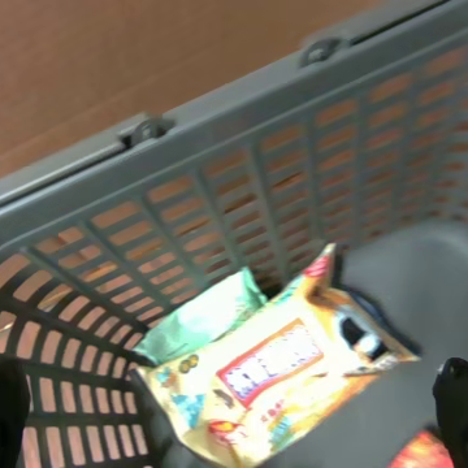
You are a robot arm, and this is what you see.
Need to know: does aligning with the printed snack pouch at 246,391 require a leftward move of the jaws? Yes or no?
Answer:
No.
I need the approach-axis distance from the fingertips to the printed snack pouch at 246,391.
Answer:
Roughly 18.6 cm.
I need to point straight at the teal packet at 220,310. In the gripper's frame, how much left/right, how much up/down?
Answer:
0.7 cm to the left and 14.5 cm down.
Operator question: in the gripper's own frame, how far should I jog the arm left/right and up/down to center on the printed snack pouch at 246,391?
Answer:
1.5 cm to the right and 19.9 cm down.
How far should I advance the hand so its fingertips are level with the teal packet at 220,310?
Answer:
Roughly 22.7 cm.
